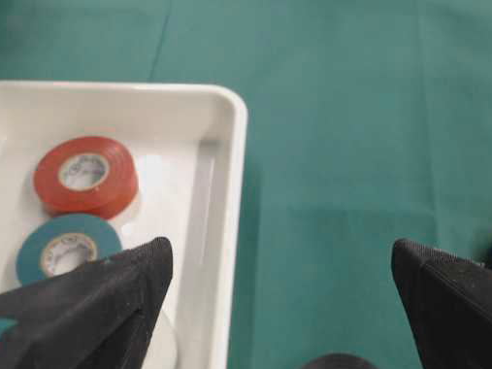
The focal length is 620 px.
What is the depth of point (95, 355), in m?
0.136
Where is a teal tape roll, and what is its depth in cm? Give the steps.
Pixel: (67, 242)
Endpoints: (17, 261), (110, 226)
Size in the image = √((110 − 17)² + (261 − 226)²) = 99 px
True size ≈ 6.7 cm
Distance = focal length × true size ÷ size in the image = 620 × 6.7 ÷ 99 = 42.0 cm
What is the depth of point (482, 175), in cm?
49.6
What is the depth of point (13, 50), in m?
0.575
